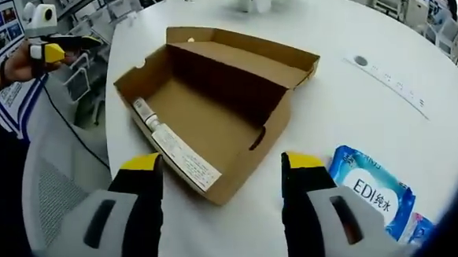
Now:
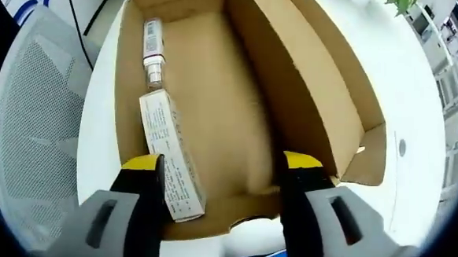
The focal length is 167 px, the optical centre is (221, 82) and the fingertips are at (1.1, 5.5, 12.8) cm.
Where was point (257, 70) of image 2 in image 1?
[220, 97]
